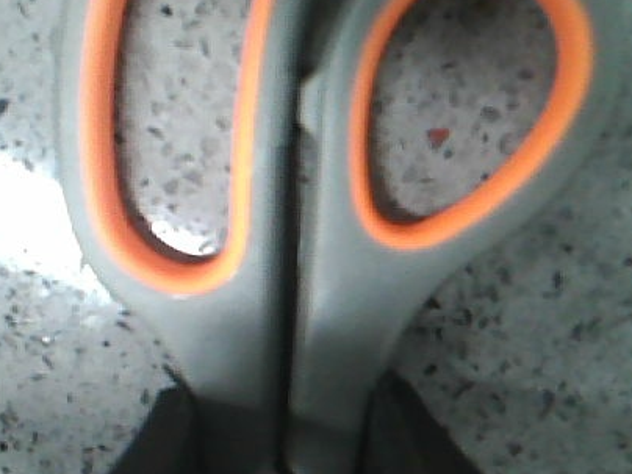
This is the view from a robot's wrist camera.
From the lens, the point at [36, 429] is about 118 mm away.
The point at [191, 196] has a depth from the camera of 110 mm.
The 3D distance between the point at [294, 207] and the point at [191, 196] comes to 15 mm.
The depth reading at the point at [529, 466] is 122 mm.
